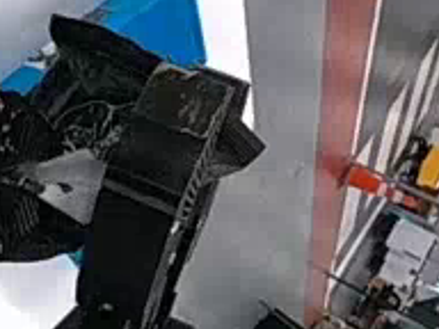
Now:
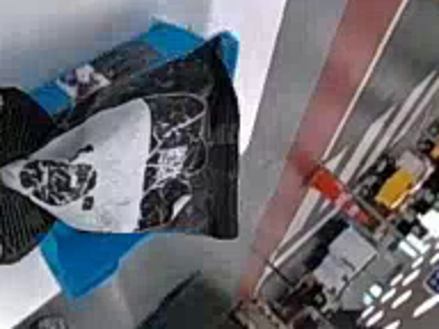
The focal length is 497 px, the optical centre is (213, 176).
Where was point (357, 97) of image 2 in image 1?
[366, 85]
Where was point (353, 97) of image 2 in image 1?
[362, 86]
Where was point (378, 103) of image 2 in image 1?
[389, 86]
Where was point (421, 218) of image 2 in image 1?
out of view
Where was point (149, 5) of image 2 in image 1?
out of view
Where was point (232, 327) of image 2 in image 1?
out of view
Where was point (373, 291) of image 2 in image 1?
out of view
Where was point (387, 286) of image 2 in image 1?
out of view
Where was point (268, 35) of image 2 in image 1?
out of view
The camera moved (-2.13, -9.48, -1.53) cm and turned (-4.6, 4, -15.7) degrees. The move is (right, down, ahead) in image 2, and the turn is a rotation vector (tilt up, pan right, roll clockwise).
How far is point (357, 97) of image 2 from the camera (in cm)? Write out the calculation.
In image 1: (366, 85)
Lens distortion: small
Without the rotation = (366, 85) rotated by (4.6, -4, 15.7) degrees = (355, 86)
Parallax in y = 86 - 97 = -11 px
Pixels from centre = 86 - 176 = -90 px
Depth = (focal length · move down - pixels from centre · move ahead) / parallax = (497 · (-9.48) - (-90) · (-1.53)) / (-11) = (-4711.56 - 137.7) / (-11) = -4849.26 / (-11) = 440.8 cm
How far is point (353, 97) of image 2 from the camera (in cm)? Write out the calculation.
In image 1: (362, 86)
Lens distortion: small
Without the rotation = (362, 86) rotated by (4.6, -4, 15.7) degrees = (351, 86)
Parallax in y = 86 - 97 = -11 px
Pixels from centre = 86 - 176 = -90 px
Depth = (focal length · move down - pixels from centre · move ahead) / parallax = (497 · (-9.48) - (-90) · (-1.53)) / (-11) = (-4711.56 - 137.7) / (-11) = -4849.26 / (-11) = 440.8 cm
